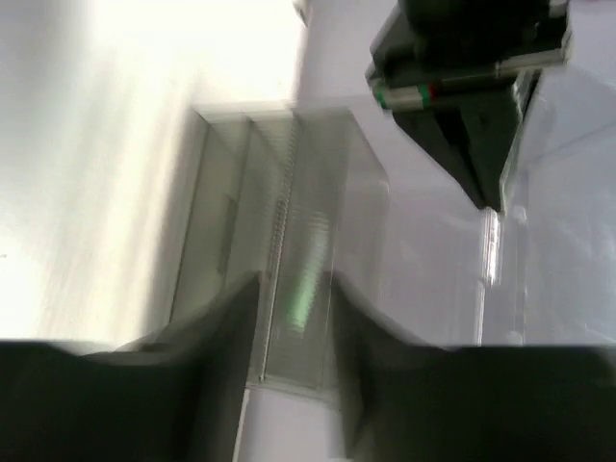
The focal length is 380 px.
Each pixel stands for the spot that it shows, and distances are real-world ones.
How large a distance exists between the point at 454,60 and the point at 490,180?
0.225 ft

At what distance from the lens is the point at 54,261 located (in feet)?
0.812

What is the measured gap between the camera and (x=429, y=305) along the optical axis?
17.46 inches

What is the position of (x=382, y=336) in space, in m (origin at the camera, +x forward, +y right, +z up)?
(0.084, 0.017, -0.022)

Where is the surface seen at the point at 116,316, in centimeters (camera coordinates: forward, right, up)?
(29.8, -15.2, -6.3)

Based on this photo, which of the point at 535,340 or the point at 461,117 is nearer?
the point at 461,117

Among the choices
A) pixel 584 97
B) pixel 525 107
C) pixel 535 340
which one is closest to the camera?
pixel 525 107

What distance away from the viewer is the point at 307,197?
13.27 inches

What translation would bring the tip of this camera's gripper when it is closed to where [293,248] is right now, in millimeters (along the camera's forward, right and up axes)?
(179, -7, 6)

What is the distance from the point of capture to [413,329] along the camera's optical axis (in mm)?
443

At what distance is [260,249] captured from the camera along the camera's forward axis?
0.337 metres

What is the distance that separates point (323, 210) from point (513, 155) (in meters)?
0.172

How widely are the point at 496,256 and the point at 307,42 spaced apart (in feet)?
1.524

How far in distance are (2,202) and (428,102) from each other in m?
0.239

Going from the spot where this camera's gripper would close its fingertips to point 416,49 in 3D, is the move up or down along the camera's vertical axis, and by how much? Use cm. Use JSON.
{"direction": "up", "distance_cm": 9.4}

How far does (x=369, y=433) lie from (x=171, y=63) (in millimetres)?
362

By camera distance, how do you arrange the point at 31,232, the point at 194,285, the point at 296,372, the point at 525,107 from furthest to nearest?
the point at 194,285 > the point at 296,372 > the point at 31,232 > the point at 525,107

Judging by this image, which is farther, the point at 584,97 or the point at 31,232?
the point at 584,97

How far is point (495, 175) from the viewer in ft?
0.606

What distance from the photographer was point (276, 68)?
0.536 m

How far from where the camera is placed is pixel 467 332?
42.6cm

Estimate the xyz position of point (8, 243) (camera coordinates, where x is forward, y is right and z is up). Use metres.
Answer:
(0.220, -0.177, -0.004)

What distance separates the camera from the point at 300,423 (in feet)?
1.672

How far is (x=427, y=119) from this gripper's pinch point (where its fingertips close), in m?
0.096

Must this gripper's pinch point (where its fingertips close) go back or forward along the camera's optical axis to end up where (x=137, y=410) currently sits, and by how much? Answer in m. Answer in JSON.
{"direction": "back", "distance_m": 0.099}

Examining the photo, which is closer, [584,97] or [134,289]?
[134,289]

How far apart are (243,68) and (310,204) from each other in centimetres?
22.5
